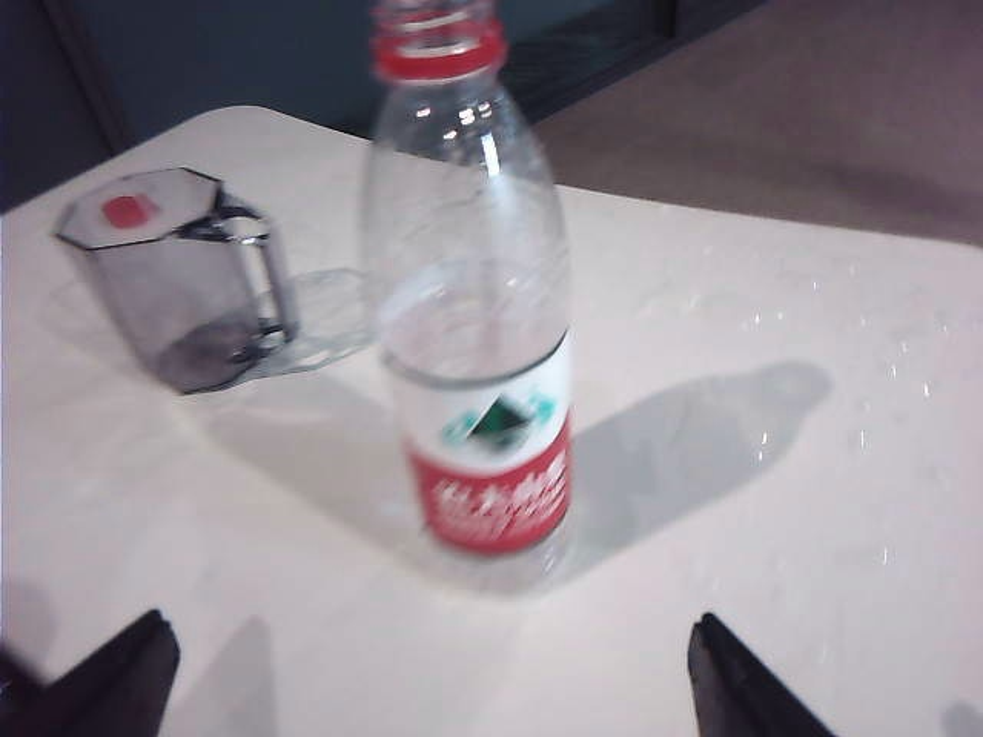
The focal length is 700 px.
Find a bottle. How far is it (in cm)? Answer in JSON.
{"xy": [466, 261], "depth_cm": 18.9}
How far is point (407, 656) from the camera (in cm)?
27.7
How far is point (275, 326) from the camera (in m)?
0.406
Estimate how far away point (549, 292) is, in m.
0.204
